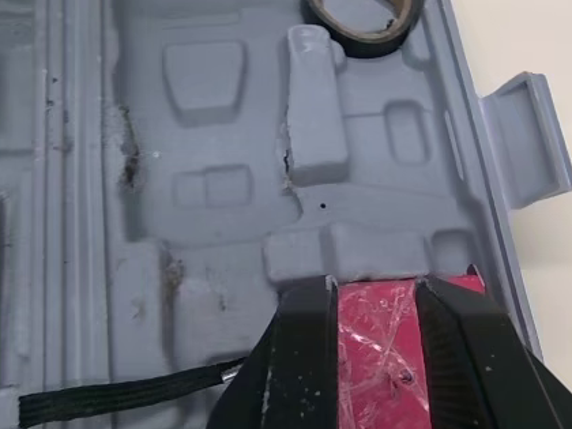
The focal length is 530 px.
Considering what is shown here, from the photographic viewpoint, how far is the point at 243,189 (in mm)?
176

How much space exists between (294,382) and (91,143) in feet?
0.39

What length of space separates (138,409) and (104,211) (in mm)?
55

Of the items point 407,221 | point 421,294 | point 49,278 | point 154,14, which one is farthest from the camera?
point 154,14

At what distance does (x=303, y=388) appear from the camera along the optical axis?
6.4cm

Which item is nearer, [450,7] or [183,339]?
[183,339]

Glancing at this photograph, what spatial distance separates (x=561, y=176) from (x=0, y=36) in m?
0.19

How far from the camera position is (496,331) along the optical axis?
2.69 inches

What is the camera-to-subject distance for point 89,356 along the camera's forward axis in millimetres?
140

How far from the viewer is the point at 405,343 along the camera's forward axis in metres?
0.14

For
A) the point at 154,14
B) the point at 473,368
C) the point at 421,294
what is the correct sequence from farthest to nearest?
the point at 154,14 → the point at 421,294 → the point at 473,368

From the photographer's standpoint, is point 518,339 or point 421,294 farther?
point 421,294

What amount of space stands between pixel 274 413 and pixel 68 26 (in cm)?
15.5

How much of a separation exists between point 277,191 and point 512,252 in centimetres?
7.6

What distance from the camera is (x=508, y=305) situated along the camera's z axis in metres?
0.15

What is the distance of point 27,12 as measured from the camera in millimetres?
197

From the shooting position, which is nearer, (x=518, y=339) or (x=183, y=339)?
(x=518, y=339)

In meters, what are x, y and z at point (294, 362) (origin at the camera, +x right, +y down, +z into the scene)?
(0.001, 0.019, 0.068)

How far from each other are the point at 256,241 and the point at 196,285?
0.02 meters

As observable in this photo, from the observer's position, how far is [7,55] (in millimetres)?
188

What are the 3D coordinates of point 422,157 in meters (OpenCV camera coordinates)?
(0.046, -0.019, 0.179)

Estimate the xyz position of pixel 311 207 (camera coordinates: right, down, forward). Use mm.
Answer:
(8, -2, 169)

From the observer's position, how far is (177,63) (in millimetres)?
188
